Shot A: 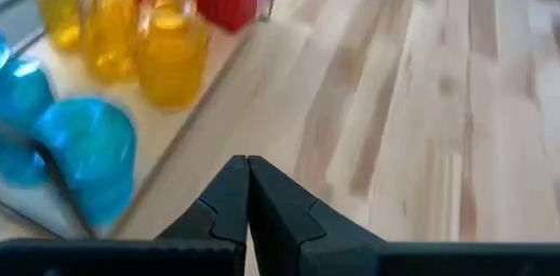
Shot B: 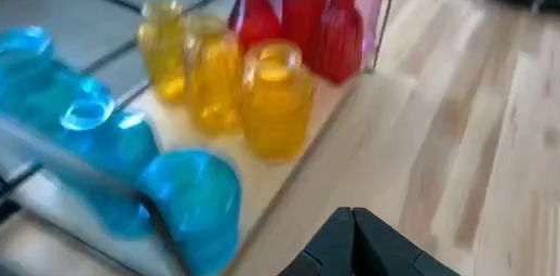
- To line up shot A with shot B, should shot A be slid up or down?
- down
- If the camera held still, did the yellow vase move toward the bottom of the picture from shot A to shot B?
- yes
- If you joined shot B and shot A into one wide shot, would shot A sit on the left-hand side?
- no
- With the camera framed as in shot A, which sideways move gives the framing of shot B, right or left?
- left
